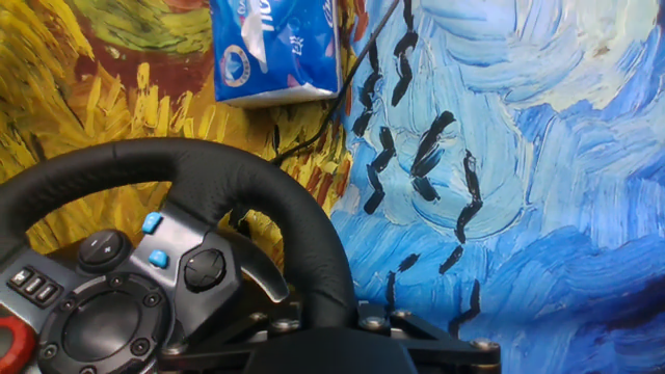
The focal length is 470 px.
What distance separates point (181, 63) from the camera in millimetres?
419

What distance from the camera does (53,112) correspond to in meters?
0.46

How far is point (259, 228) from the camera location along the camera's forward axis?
0.41 m

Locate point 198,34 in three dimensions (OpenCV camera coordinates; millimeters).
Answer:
(-121, -131, 414)

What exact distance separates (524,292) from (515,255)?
28mm

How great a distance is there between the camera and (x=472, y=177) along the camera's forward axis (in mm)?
357

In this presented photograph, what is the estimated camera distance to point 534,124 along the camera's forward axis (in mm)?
342

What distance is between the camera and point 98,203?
0.45 m

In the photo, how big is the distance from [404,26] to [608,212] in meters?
0.20

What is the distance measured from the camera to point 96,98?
0.45 m

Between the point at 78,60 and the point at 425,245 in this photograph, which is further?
the point at 78,60

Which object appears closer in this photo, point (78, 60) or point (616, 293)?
point (616, 293)

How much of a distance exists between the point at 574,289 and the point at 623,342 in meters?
0.05

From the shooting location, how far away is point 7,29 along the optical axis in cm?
45.9

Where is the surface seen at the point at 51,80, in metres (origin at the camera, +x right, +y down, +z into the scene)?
(-0.274, -0.099, 0.454)

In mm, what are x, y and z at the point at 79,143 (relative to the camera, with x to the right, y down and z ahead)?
(-245, -37, 451)

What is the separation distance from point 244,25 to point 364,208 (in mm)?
164

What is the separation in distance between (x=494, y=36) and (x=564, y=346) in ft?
0.77

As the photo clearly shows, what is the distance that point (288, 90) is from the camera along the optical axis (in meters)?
0.35

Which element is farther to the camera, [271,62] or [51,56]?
[51,56]

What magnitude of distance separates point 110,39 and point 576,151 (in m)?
0.41
